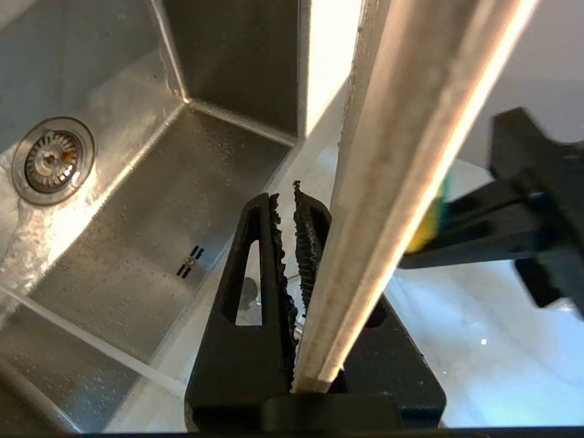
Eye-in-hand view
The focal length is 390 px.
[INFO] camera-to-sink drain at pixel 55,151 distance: 18.7 in
